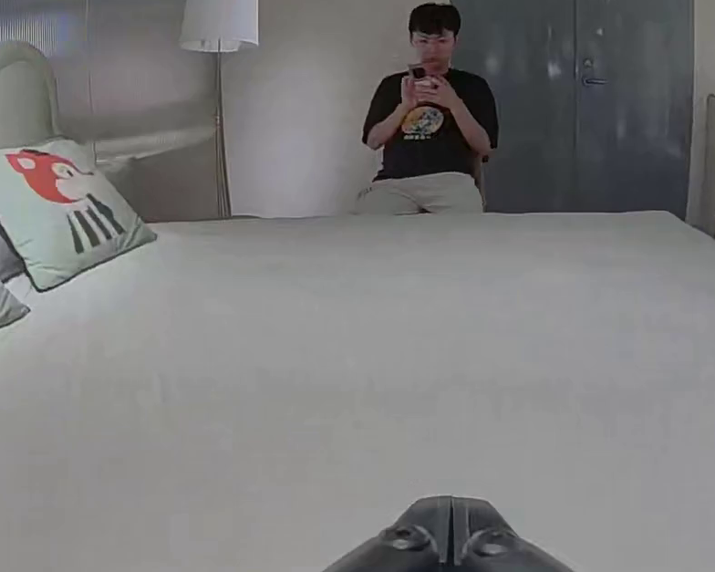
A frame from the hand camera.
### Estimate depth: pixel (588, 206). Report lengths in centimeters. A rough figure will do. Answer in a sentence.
The distance from the camera to pixel (588, 206) is 284 cm.

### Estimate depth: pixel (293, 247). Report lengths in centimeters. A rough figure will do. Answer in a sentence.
The distance from the camera to pixel (293, 247) is 119 cm.

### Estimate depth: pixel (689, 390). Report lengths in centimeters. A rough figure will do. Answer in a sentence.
The distance from the camera to pixel (689, 390) is 47 cm.

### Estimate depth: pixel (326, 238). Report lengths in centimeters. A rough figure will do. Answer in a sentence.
The distance from the camera to pixel (326, 238) is 125 cm.

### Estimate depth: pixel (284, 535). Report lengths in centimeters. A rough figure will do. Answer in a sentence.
The distance from the camera to pixel (284, 535) is 37 cm.

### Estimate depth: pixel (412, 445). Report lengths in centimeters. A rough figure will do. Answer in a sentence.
The distance from the camera to pixel (412, 445) is 46 cm.

